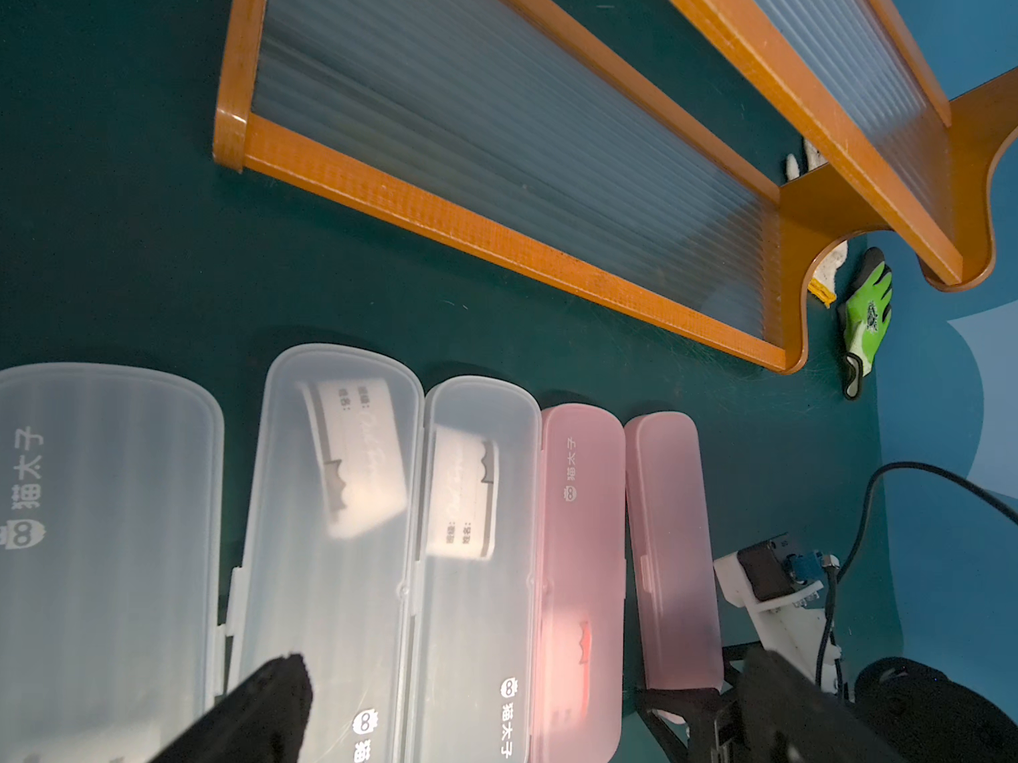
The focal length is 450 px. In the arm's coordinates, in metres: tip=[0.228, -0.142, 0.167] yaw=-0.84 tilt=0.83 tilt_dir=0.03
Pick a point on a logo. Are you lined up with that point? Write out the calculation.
Logo: pixel (20, 532)
Going straight down, the gripper lands at: (354, 547)
Gap right in the image ≈ -0.108 m
Gap up in the image ≈ 0.015 m
Image right, in the arm's axes = (cos(yaw), sin(yaw)) = (cos(-0.84), sin(-0.84)) = (0.667, -0.745)
Image up, in the arm's axes = (-sin(yaw), cos(yaw)) = (0.745, 0.667)
Move = gap right × image right + gap up × image up = -0.108 × (0.667, -0.745) + 0.015 × (0.745, 0.667) = (-0.061, 0.090) m
New position = tip + move = (0.228, -0.142) + (-0.061, 0.090) = (0.167, -0.052) m
Distance to move = √((-0.061)² + 0.090²) = 0.109 m
Lined up (within 0.02 m)? 0.109 ≥ 0.02, so no
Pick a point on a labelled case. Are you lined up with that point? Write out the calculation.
Labelled case: pixel (582, 454)
Going straight down, the gripper lands at: (354, 547)
Gap right in the image ≈ 0.143 m
Gap up in the image ≈ 0.041 m
Image right, in the arm's axes = (cos(yaw), sin(yaw)) = (cos(-0.84), sin(-0.84)) = (0.667, -0.745)
Image up, in the arm's axes = (-sin(yaw), cos(yaw)) = (0.745, 0.667)
Move = gap right × image right + gap up × image up = 0.143 × (0.667, -0.745) + 0.041 × (0.745, 0.667) = (0.126, -0.079) m
New position = tip + move = (0.228, -0.142) + (0.126, -0.079) = (0.354, -0.221) m
Distance to move = √(0.126² + (-0.079)²) = 0.149 m
Lined up (within 0.02 m)? 0.149 ≥ 0.02, so no
